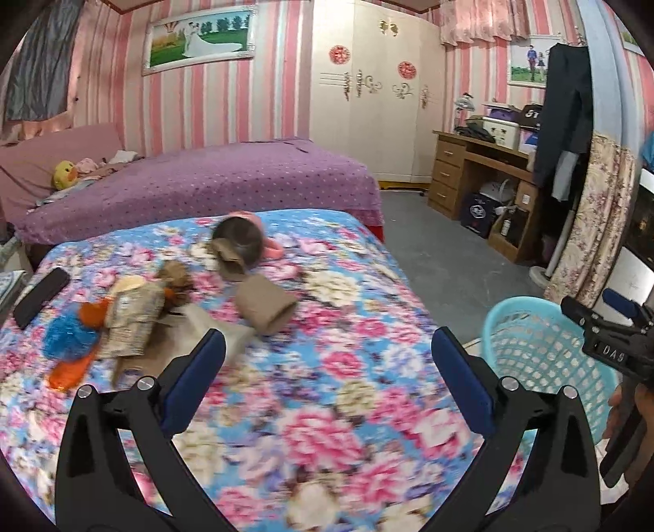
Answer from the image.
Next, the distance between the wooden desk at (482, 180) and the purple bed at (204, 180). Going straight from the wooden desk at (482, 180) to the purple bed at (204, 180) covers 206.2 cm.
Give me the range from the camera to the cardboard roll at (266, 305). The image puts the cardboard roll at (266, 305) at a depth of 23.8 cm.
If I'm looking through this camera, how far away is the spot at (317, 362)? Measured from the camera, the spot at (317, 362) is 21.5 cm away.
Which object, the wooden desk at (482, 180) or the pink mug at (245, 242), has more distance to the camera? Comparing how far the wooden desk at (482, 180) and the pink mug at (245, 242) are from the camera, the farther is the wooden desk.
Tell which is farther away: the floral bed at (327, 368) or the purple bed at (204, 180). Of the floral bed at (327, 368) and the purple bed at (204, 180), the more distant from the viewpoint is the purple bed.
